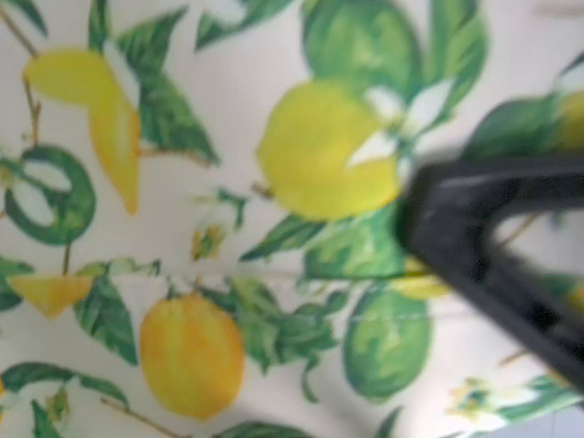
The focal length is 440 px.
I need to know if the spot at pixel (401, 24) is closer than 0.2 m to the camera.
yep
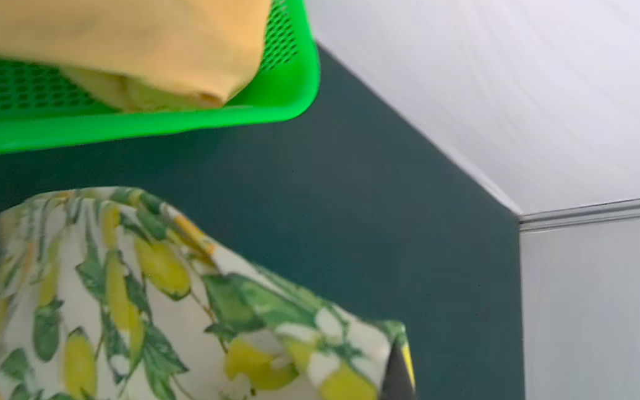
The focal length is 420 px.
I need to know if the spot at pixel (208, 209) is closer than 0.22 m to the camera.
nope
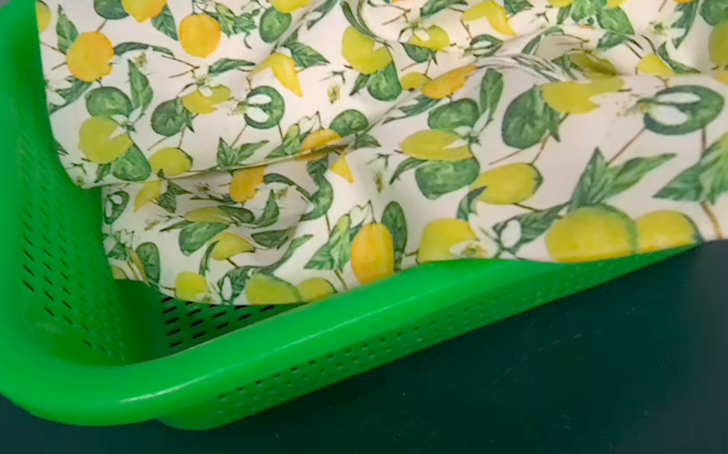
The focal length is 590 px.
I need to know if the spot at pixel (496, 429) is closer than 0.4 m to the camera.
yep
